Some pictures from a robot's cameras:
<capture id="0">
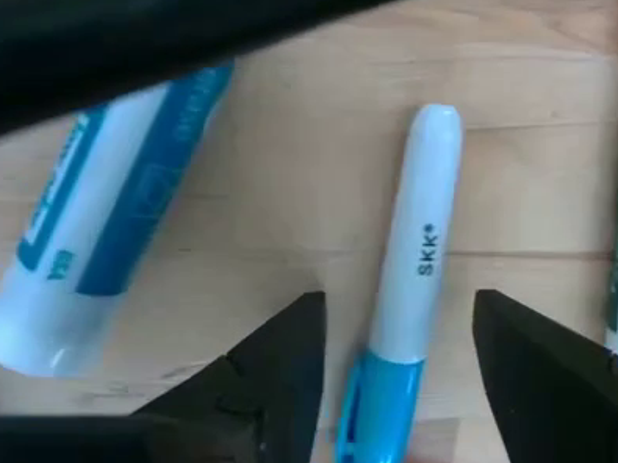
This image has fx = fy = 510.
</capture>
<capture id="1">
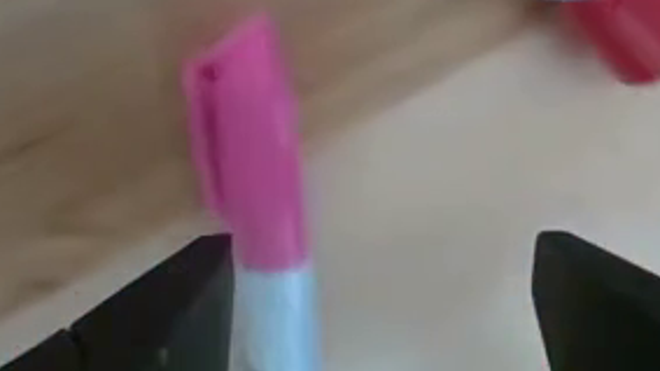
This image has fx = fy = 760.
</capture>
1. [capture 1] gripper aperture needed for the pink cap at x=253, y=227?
1.7 centimetres
